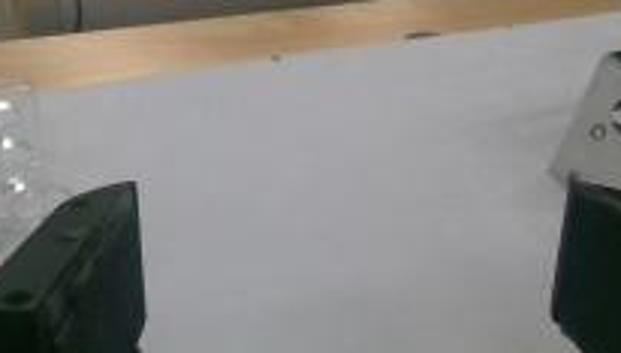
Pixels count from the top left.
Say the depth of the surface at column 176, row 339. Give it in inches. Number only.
9.6
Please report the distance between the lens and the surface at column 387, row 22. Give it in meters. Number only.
0.541
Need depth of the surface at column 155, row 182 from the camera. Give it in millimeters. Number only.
316
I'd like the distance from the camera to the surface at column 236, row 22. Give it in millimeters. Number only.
504
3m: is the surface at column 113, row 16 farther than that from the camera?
No.
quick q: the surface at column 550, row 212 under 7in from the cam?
No.
